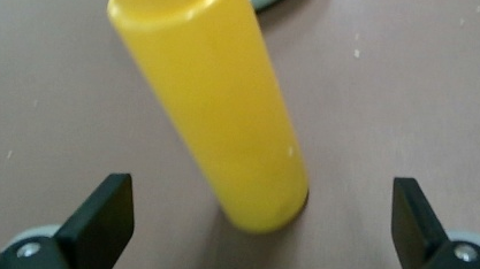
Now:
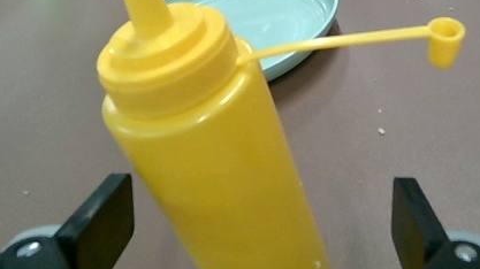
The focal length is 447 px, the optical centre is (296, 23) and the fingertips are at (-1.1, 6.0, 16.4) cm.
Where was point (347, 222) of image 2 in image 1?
[321, 129]
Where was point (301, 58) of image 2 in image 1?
out of view
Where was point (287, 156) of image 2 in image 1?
[264, 56]
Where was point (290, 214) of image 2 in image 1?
[267, 106]
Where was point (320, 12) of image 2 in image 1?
out of view
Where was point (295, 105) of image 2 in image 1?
[281, 29]
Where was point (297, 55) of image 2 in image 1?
out of view
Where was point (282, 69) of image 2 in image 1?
out of view
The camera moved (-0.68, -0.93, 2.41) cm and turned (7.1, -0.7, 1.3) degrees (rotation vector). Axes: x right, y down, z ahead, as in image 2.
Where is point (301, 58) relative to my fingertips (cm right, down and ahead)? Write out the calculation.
Same point in image 1: out of view, so can't triangulate
Estimated depth ≈ 33.4 cm
Right of the camera = (x − centre x) × depth / focal length = (301 − 296) × 33.4 / 447 = 0.4 cm
Down from the camera = (y − centre y) × depth / focal length = (58 − 23) × 33.4 / 447 = 2.6 cm
Offset = (right, down, depth) − fingertips = (0.4, 2.6, 33.4) − (-1.1, 6.0, 16.4) = (1.5, -3.4, 17.0) cm
Would closing now pinch that exact spot? no
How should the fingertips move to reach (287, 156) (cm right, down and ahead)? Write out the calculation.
Same point in image 1: (264, 56)
Lens distortion: small
Without the rotation = (264, 56) rotated by (-7.1, 0.7, -1.3) degrees = (270, 113)
Disparity in y = 113 − 156 = -43 px
Pixels from centre = 113 − 23 = 90 px
Depth = (focal length × move down − pixels from centre × move ahead) / disparity = (447 × (-0.93) − 90 × 2.41) / (-43) = (-415.71 − 216.9) / (-43) = -632.61 / (-43) = 14.7 cm
Right of the camera = (x − centre x) × depth / focal length = (287 − 296) × 14.7 / 447 = -0.3 cm
Down from the camera = (y − centre y) × depth / focal length = (156 − 23) × 14.7 / 447 = 4.4 cm
Offset = (right, down, depth) − fingertips = (-0.3, 4.4, 14.7) − (-1.1, 6.0, 16.4) = (0.8, -1.6, -1.7) cm
Would closing now pinch that exact spot? maybe
